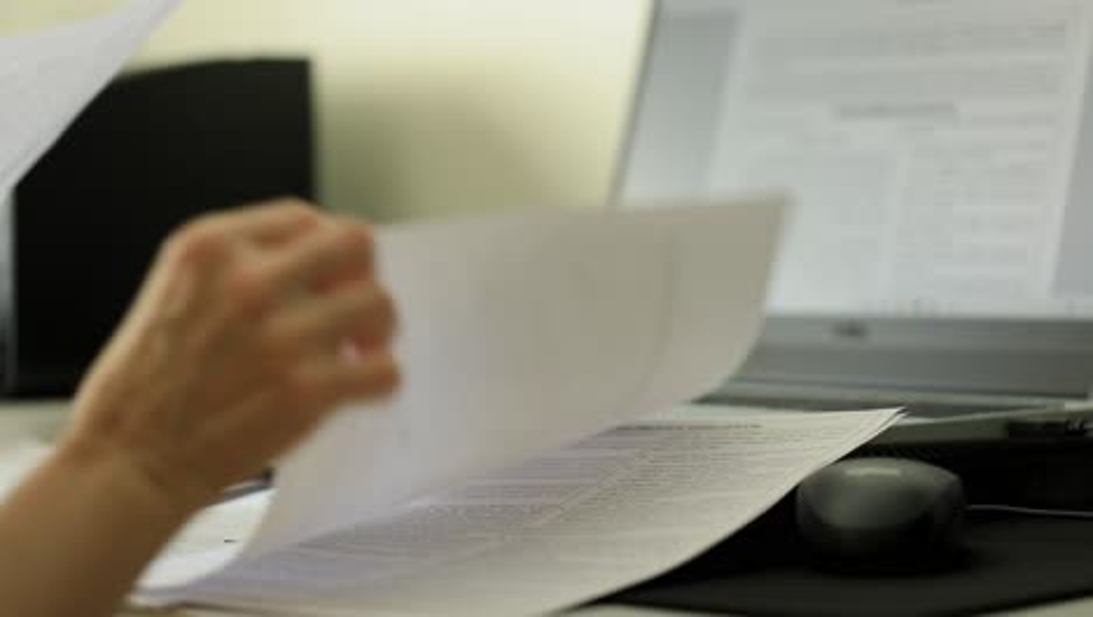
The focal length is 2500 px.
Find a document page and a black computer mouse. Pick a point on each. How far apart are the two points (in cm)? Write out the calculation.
Document page: pixel (524, 349), depth ≈ 105.2 cm
Black computer mouse: pixel (881, 515), depth ≈ 111.5 cm
Offset across the image ≈ 17.5 cm
Depth offset = 111.5 - 105.2 = 6.3 cm
Distance = sqrt(offset across the image^2 + depth offset^2) = sqrt(17.5^2 + 6.3^2) = 18.6 cm
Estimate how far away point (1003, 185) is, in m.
1.657
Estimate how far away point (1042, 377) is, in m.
1.573
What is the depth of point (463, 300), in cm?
103.1
